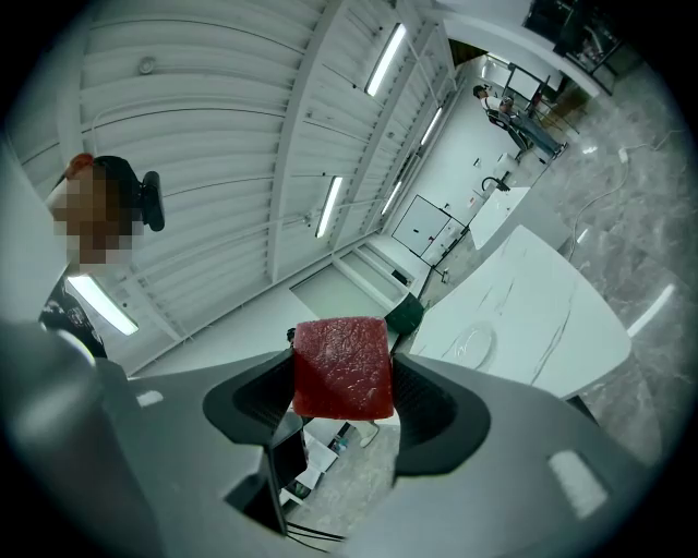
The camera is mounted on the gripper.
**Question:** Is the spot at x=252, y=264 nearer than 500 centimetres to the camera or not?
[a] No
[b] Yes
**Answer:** [b]

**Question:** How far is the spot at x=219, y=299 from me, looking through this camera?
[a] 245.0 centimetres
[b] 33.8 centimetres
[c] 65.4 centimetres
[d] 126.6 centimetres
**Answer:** [a]

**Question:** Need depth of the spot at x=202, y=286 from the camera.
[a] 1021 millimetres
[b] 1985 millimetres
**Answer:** [b]

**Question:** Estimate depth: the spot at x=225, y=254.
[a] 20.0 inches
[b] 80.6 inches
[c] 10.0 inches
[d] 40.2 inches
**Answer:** [b]

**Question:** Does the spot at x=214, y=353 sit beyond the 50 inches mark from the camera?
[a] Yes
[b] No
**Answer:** [a]

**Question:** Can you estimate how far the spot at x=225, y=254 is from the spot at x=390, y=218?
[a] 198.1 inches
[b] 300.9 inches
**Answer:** [a]

